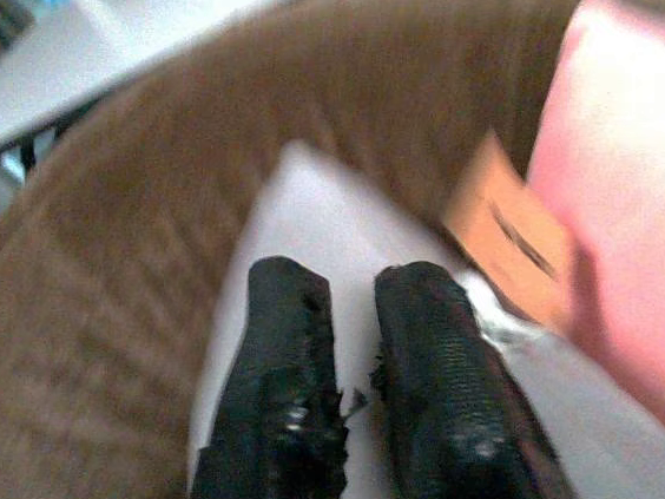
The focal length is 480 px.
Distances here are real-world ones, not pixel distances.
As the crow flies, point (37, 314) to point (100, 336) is 6.3 centimetres.
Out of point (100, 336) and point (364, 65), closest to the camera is point (364, 65).
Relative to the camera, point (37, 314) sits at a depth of 45.9 centimetres.
